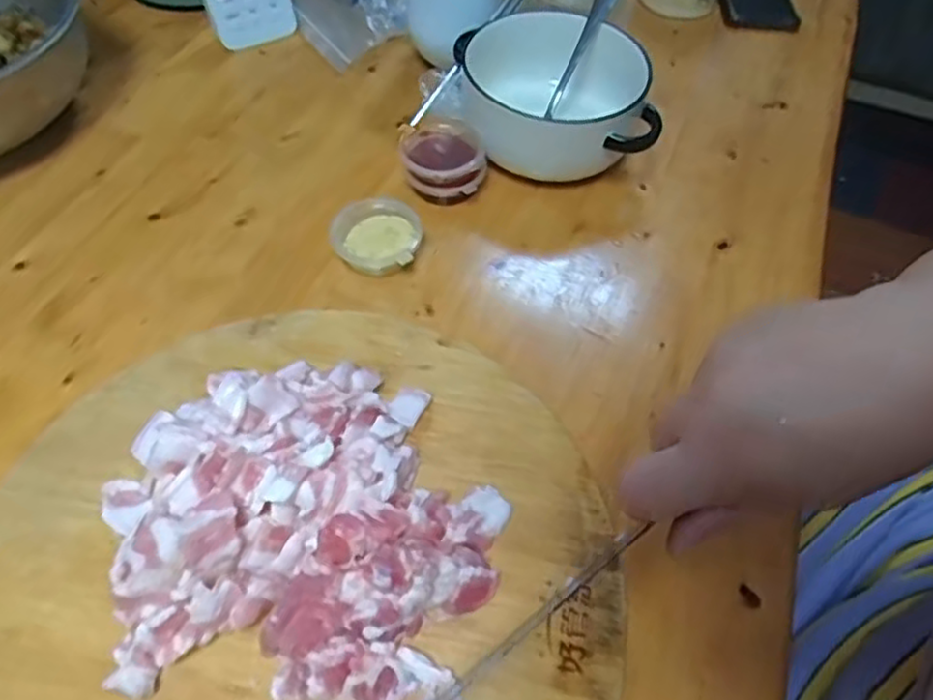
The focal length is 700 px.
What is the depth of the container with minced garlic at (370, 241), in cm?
50.0
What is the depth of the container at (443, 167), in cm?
53.9
